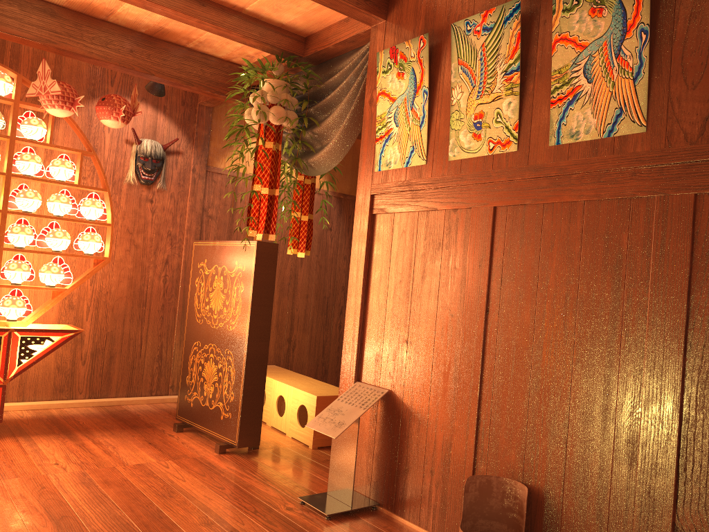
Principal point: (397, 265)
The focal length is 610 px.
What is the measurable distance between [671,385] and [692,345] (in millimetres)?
140

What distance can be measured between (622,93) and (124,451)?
3128 millimetres

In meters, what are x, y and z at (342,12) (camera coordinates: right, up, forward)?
(-0.28, 1.28, 3.09)

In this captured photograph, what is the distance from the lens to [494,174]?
2493 mm

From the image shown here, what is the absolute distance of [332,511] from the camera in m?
2.73

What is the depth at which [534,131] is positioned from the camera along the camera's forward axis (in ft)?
7.73

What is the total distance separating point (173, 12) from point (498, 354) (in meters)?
2.49

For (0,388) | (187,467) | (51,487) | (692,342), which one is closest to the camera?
(692,342)

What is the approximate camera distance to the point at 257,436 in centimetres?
360

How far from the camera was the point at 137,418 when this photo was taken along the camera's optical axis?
4231mm

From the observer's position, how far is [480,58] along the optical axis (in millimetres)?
2563

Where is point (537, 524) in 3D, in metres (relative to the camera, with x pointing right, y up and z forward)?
(0.51, -0.94, 2.22)

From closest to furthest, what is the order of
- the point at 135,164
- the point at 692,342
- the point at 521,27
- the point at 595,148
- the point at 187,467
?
the point at 692,342
the point at 595,148
the point at 521,27
the point at 187,467
the point at 135,164

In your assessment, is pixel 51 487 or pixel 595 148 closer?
pixel 595 148

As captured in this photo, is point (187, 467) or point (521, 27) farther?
point (187, 467)

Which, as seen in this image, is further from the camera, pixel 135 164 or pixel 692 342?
pixel 135 164

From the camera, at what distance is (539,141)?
2334 millimetres

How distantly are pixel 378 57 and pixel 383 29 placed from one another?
19cm

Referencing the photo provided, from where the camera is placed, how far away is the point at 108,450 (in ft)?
11.2

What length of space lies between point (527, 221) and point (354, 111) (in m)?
1.43

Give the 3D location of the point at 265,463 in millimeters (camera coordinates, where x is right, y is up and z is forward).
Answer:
(-740, -1110, 3438)

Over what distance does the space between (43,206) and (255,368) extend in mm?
2074

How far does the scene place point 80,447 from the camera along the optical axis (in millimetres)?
3435
